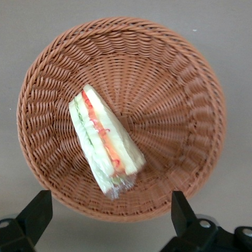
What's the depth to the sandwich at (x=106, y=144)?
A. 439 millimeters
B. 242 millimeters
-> B
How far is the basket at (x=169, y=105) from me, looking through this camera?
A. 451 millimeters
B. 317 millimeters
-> B
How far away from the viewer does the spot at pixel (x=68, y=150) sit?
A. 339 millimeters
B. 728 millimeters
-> A
